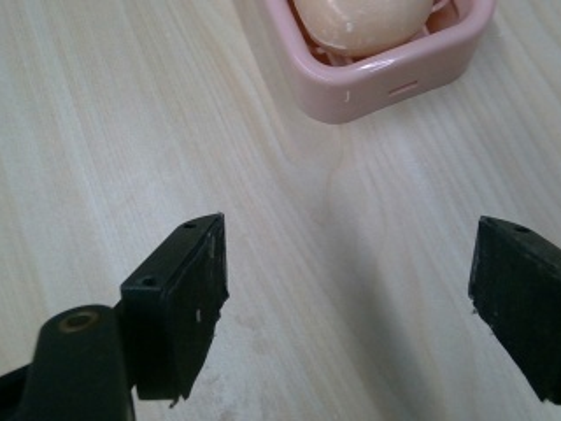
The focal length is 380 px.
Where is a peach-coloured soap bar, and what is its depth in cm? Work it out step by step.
Position in the image: (356, 28)
Edge pixels: (307, 28), (418, 28)
Size in the image = 418 − 307 = 111 px
Physical size ≈ 4.2 cm
Depth = focal length × physical size ÷ size in the image = 380 × 4.2 ÷ 111 = 14.4 cm
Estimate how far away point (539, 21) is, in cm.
17.9
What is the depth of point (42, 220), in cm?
17.4
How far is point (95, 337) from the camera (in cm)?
6.0
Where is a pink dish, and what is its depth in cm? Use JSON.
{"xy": [344, 86], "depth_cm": 14.5}
